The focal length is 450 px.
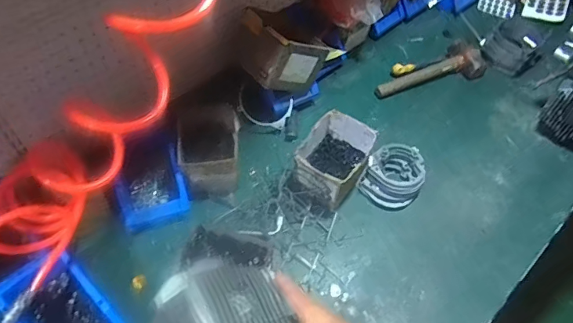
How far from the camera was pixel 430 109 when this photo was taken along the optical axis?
3.298 ft

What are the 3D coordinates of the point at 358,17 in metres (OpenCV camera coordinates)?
(0.158, -0.316, 0.982)

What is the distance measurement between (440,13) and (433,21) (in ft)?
0.088

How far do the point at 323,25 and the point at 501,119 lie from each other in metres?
0.460

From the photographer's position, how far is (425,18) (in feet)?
3.860

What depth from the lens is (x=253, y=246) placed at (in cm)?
72.4

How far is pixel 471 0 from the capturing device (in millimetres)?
1214

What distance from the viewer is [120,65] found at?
82.4cm

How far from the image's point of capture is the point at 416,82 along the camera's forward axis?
105.1 cm

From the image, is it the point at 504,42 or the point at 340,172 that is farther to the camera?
the point at 504,42

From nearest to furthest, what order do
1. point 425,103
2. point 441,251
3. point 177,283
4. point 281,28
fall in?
1. point 177,283
2. point 441,251
3. point 281,28
4. point 425,103

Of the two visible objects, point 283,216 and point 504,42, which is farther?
point 504,42

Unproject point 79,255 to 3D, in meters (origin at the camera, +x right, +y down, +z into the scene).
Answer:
(-0.377, 0.171, 0.814)

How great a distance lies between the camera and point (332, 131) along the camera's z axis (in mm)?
920

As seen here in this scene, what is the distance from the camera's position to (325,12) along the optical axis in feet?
3.395

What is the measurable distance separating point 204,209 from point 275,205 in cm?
13.5

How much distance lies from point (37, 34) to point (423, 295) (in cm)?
76.1

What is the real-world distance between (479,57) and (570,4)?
424 mm

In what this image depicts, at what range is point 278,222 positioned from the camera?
2.721 feet

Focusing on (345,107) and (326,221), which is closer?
(326,221)

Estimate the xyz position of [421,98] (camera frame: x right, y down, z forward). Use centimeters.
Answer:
(31.1, -14.4, 102.7)

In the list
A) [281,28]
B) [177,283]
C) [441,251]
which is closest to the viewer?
[177,283]

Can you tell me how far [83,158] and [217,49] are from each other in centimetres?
36.3
